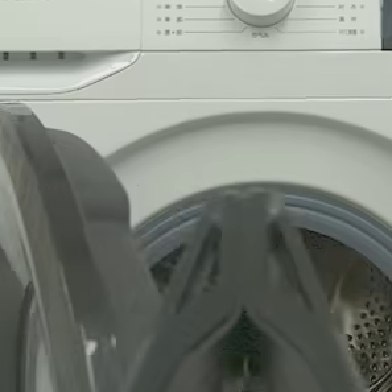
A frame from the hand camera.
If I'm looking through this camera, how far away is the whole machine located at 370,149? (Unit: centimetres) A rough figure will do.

49 cm, roughly.

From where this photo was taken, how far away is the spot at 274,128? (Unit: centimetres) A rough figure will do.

Close to 49 cm.

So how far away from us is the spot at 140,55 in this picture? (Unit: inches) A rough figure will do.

I'd say 19 in.

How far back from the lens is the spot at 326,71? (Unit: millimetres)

About 471 mm.

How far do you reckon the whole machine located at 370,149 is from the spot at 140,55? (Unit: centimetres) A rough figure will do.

Approximately 19 cm.

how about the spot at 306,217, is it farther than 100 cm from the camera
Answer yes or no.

no

